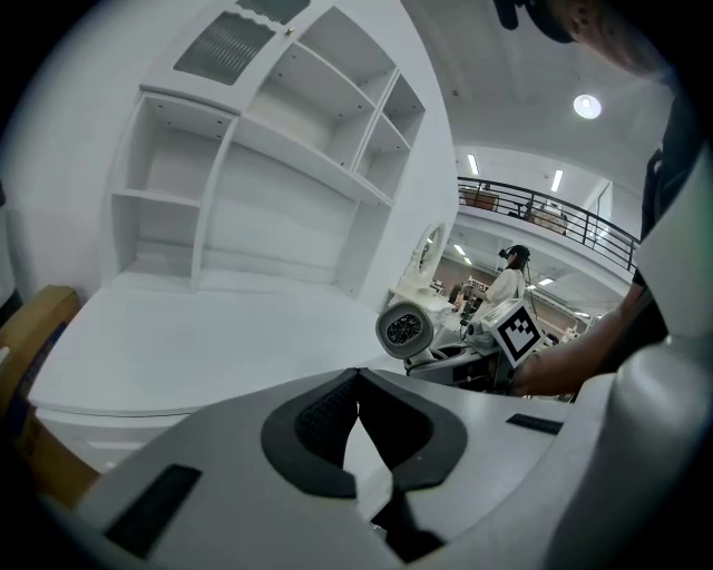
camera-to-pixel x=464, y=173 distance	441 cm
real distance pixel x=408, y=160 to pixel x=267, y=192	68 cm
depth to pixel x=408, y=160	71 cm
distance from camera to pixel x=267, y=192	60 cm
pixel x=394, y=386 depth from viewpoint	8 cm
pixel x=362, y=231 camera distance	90 cm
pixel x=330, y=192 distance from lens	78 cm
